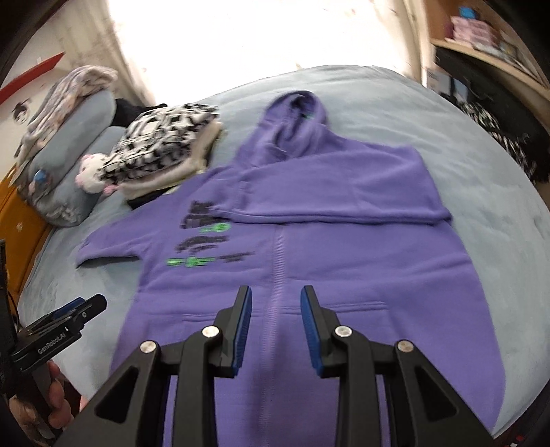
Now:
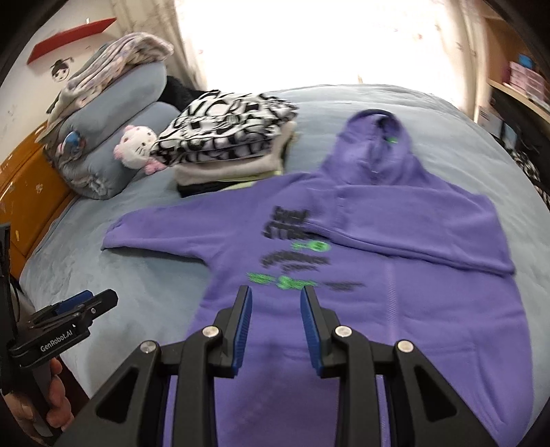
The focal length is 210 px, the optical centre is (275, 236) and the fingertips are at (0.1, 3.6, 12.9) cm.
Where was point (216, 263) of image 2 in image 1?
[145, 256]
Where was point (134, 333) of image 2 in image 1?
[100, 325]
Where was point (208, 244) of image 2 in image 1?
[142, 243]
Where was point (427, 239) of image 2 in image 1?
[327, 201]
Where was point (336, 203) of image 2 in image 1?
[238, 186]
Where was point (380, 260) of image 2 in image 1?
[273, 229]
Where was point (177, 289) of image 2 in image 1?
[125, 284]
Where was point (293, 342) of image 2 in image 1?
[194, 308]
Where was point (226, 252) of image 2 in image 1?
[152, 246]
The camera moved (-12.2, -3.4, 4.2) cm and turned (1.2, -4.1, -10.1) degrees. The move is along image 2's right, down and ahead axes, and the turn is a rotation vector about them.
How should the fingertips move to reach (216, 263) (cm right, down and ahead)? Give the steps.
In image 1: (145, 256)
Lens distortion: too large to triangulate
Depth ≈ 28.6 cm
Right of the camera ≈ -8.4 cm
Down from the camera ≈ 3.8 cm
Offset = (right, down, depth) - fingertips = (-8.4, 3.8, 28.6) - (0.1, 3.6, 12.9) = (-8.5, 0.2, 15.7) cm
Between the fingers? no
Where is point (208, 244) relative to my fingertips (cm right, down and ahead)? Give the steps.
In image 1: (142, 243)
Lens distortion: too large to triangulate
Depth ≈ 31.6 cm
Right of the camera ≈ -10.4 cm
Down from the camera ≈ 1.3 cm
Offset = (right, down, depth) - fingertips = (-10.4, 1.3, 31.6) - (0.1, 3.6, 12.9) = (-10.5, -2.3, 18.7) cm
Between the fingers? no
